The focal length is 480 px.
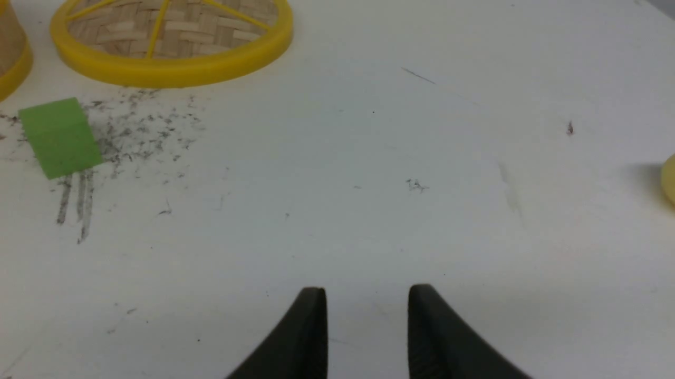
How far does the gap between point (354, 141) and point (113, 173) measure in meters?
0.151

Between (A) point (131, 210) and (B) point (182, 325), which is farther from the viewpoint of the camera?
(A) point (131, 210)

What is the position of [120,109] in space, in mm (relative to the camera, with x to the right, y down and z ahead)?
(-149, -60, 329)

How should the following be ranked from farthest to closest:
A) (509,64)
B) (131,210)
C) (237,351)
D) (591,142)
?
(509,64), (591,142), (131,210), (237,351)

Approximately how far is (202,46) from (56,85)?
0.352 ft

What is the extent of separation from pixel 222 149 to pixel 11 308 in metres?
0.142

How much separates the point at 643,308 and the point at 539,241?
58 millimetres

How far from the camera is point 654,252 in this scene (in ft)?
0.877

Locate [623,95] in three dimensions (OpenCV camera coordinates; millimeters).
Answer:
(228, -81, 383)

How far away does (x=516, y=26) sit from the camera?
0.462 metres

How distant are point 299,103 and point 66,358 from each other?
0.716 feet

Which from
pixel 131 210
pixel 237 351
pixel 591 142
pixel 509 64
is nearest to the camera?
pixel 237 351

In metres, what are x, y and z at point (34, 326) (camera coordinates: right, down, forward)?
(-0.136, 0.058, 0.214)

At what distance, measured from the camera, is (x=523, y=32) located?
17.81 inches

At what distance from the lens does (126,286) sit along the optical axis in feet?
0.762

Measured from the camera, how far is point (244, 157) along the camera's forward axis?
0.997 feet

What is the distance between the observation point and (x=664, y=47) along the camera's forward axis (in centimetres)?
44.9

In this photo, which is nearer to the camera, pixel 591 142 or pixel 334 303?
pixel 334 303

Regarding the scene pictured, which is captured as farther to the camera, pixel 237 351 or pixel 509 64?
pixel 509 64

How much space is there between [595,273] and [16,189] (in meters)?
0.322

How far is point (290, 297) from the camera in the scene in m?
0.234

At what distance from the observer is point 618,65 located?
41.9 centimetres

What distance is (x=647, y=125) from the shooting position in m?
0.356
